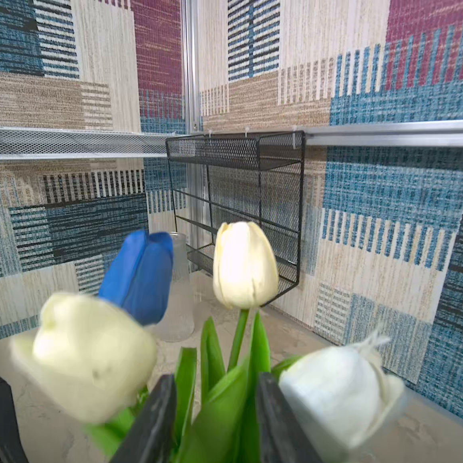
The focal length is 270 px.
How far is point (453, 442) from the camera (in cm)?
36.5
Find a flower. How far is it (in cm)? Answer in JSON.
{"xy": [245, 274], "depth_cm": 13.6}
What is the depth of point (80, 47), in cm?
60.5
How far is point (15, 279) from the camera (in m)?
0.627
